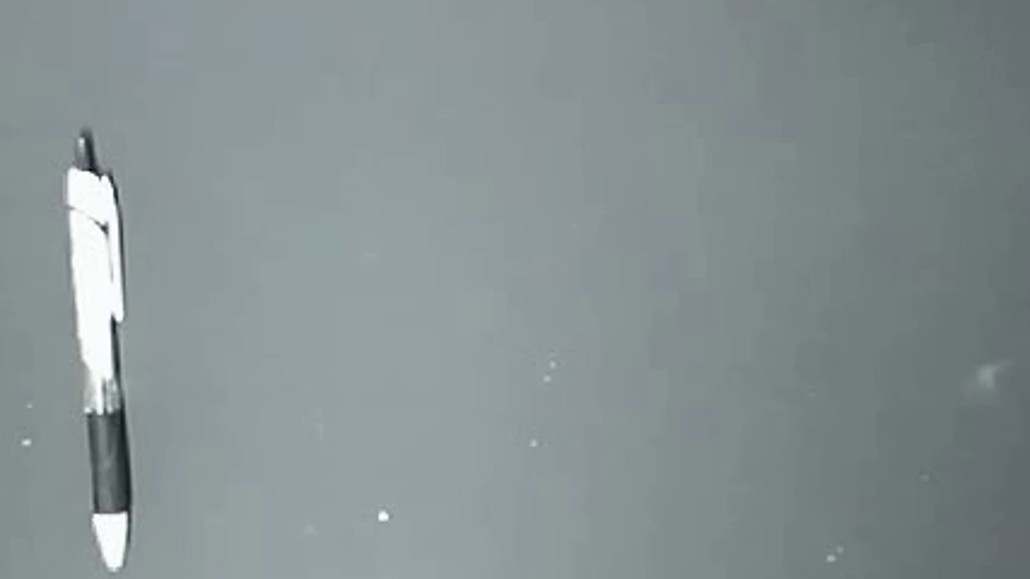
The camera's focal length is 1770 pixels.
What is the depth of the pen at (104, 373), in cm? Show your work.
Actual size ~ 14.3 cm
Edges: (86, 131), (120, 566)
Size in the image = sqrt((120 - 86)**2 + (566 - 131)**2) = 436 px
Depth = focal length * actual size / size in the image = 1770 * 14.3 / 436 = 58.1 cm
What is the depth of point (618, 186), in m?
0.538
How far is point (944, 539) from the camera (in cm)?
55.9
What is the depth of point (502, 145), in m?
0.538
